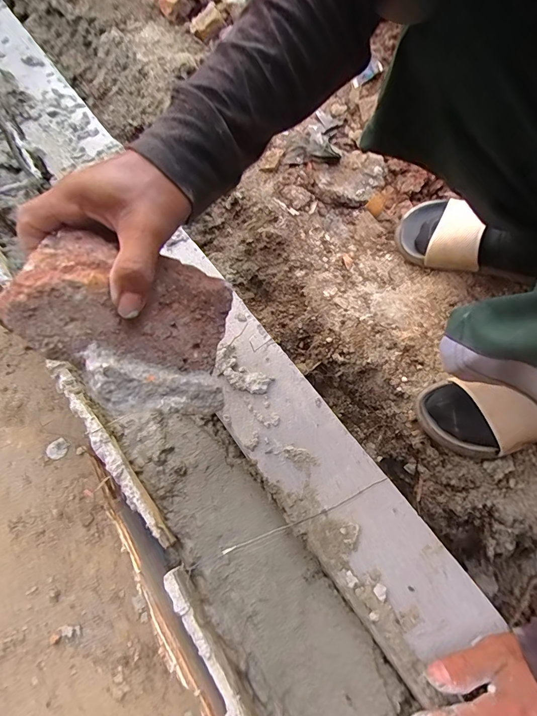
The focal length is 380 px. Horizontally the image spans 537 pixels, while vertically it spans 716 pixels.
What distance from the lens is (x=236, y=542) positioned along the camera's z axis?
0.38 metres

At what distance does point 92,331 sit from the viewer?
0.780ft

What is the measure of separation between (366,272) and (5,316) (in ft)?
1.72

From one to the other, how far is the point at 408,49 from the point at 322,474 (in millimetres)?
381

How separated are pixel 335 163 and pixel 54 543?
2.358ft

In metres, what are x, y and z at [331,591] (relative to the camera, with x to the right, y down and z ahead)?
(0.061, 0.226, 0.363)

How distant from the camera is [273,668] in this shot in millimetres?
333

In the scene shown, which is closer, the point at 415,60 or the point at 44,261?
the point at 44,261

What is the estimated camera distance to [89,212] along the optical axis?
0.23 m

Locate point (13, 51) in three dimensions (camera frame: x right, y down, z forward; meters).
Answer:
(-0.422, -0.509, 0.622)

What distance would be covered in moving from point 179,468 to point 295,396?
0.15 m

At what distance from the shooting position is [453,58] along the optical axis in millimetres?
309

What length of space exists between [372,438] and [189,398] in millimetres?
367

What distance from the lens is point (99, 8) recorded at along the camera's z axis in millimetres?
873

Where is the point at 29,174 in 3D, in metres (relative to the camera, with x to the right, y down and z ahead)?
(-0.304, -0.234, 0.477)

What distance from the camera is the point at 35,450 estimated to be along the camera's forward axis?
1.618 feet

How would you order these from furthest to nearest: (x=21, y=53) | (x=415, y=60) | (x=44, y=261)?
(x=21, y=53) > (x=415, y=60) > (x=44, y=261)

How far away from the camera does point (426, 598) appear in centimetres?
33.0

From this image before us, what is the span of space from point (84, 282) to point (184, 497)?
9.85 inches

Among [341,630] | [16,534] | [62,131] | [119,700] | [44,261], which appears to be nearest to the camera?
[44,261]

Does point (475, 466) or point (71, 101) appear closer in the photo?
point (475, 466)

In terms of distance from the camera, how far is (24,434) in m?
0.50

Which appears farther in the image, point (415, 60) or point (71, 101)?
point (71, 101)
